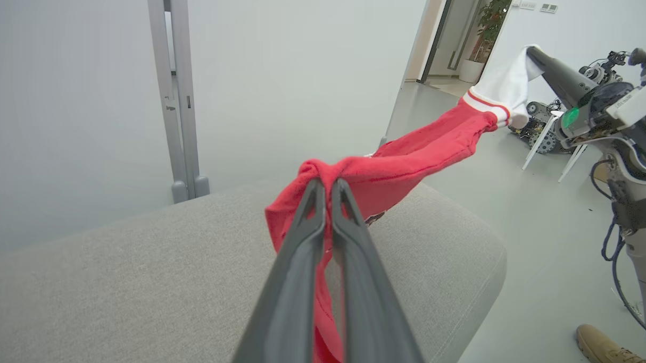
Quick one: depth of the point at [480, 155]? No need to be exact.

209 centimeters

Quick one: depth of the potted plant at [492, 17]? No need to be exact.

421 centimeters

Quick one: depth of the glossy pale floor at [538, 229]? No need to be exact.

135 centimeters

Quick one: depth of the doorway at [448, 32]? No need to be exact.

434 centimeters

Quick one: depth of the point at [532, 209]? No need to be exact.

152 centimeters

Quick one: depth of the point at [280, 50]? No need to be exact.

79 centimeters

